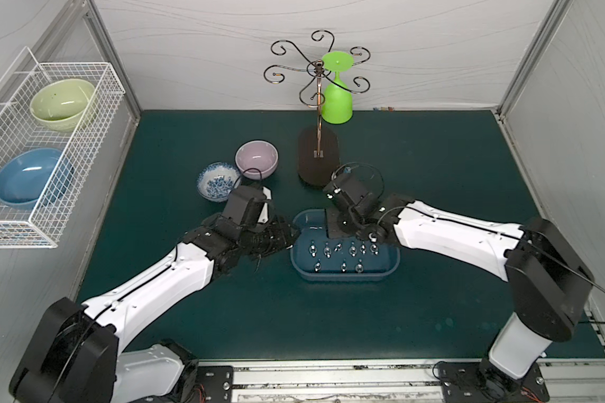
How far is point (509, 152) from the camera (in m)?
1.152
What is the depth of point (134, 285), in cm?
49.7
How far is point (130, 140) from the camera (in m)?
1.203
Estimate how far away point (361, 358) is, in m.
0.784
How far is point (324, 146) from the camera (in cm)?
108.3
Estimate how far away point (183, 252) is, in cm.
57.4
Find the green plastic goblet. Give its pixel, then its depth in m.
(337, 102), 0.949 m
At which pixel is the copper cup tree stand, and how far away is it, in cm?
(319, 150), 109.1 cm
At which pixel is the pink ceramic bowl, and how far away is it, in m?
(255, 159), 1.070 m
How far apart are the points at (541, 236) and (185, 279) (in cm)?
47.2
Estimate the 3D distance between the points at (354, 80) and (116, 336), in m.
0.629
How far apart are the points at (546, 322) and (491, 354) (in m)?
0.224
